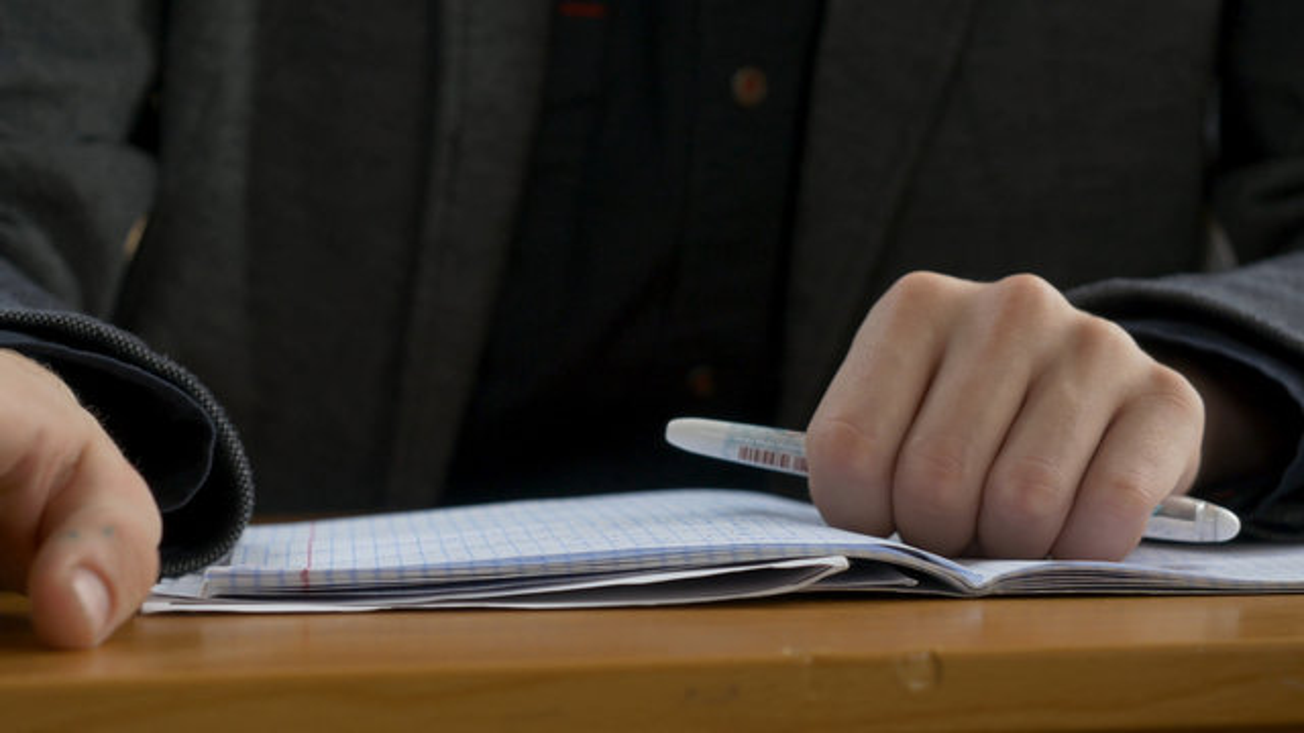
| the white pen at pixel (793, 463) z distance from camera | 0.446 meters |
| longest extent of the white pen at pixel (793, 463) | 0.132 meters |
